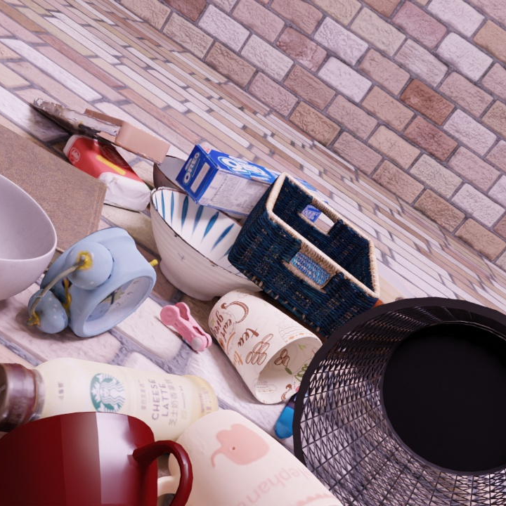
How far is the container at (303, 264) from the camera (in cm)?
71.0
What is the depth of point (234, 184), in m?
0.800
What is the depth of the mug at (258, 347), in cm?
65.1
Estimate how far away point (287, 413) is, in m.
0.619
